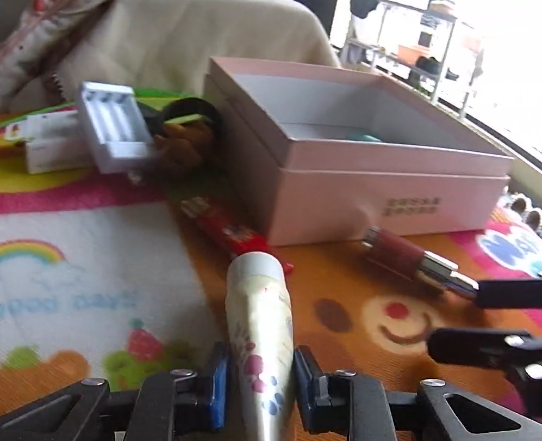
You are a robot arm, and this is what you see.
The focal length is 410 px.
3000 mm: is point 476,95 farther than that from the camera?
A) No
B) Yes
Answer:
A
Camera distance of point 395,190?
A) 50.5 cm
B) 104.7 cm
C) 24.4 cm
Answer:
C
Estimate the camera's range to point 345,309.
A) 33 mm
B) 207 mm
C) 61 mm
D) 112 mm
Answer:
B
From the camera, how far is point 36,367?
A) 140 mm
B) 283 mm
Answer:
A
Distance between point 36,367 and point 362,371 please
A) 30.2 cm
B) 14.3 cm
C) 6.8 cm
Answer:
B
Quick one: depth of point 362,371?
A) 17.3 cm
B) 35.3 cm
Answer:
A
